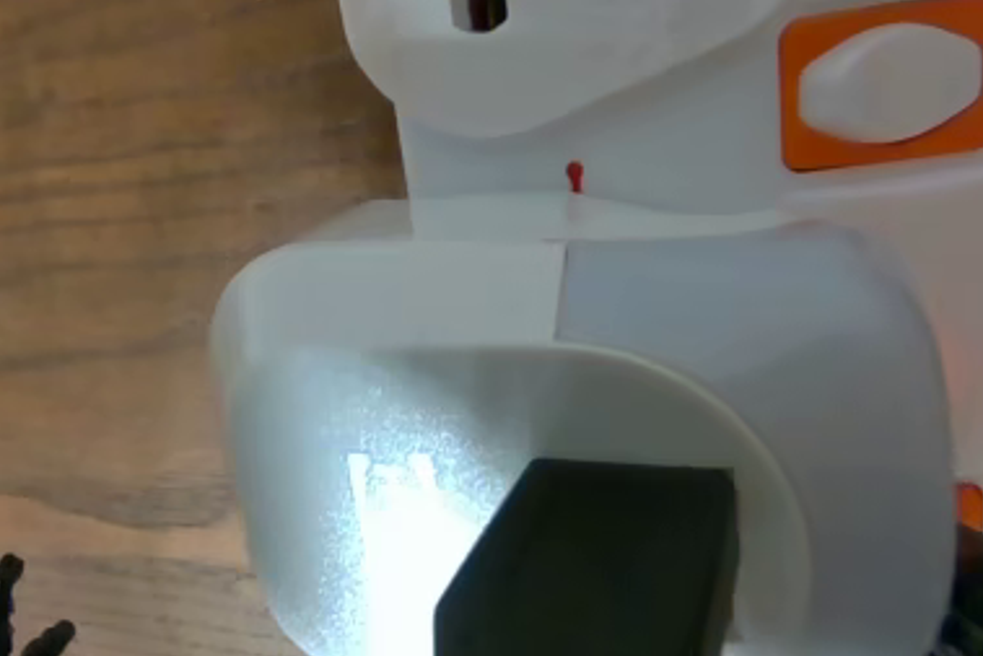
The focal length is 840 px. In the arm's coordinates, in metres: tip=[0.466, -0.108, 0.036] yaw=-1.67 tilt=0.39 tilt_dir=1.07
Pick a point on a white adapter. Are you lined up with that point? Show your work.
White adapter: at (688, 19)
Spot straight below the gripper: (392, 598)
Offset right in the picture ≈ 0.025 m
Offset up in the picture ≈ 0.063 m
Picture right, in the arm's axes = (cos(yaw), sin(yaw)) = (cos(-1.67), sin(-1.67)) = (-0.099, -0.995)
Picture up, in the arm's axes = (-sin(yaw), cos(yaw)) = (0.995, -0.099)
Move = offset right × picture right + offset up × picture up = 0.025 × (-0.099, -0.995) + 0.063 × (0.995, -0.099) = (0.060, -0.031) m
Goal = tip + move = (0.466, -0.108) + (0.060, -0.031) = (0.526, -0.139) m
Length of the move = √(0.060² + (-0.031)²) = 0.068 m
Lined up (within 0.02 m)? 0.068 ≥ 0.02, so no
